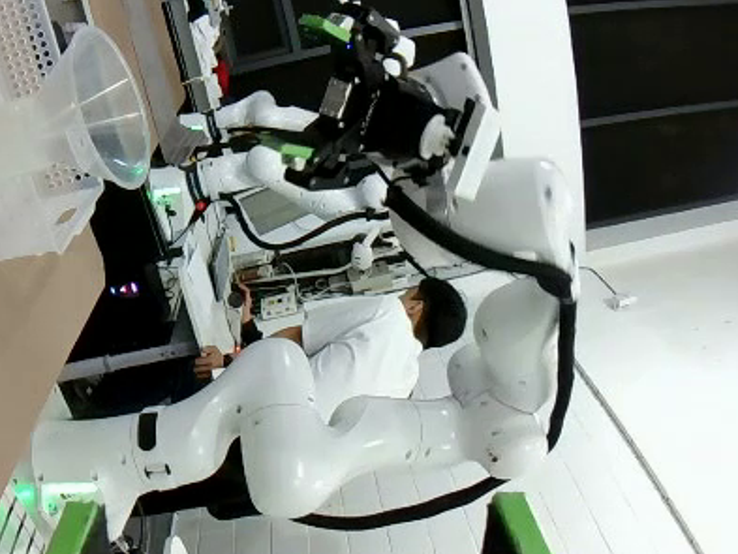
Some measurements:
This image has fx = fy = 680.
<question>I want to know how far the point at 367,77 is from the camera.</question>
<answer>About 53 centimeters from the camera.</answer>
<question>What's the range from the camera to the point at 536,128?</question>
<answer>About 493 centimeters.</answer>
<question>From where the camera sits, does the point at 676,57 lie nearer than the point at 581,461? Write 1 for yes and 0 for no.</question>
<answer>0</answer>
<question>Find the depth of the point at 211,2.</question>
<answer>It's roughly 385 centimeters from the lens.</answer>
<question>Which is the more distant of the point at 222,303 and the point at 545,94?</question>
<answer>Looks like the point at 545,94.</answer>
<question>distance the point at 545,94 and the point at 676,57</question>
<answer>Straight line: 125 centimeters.</answer>
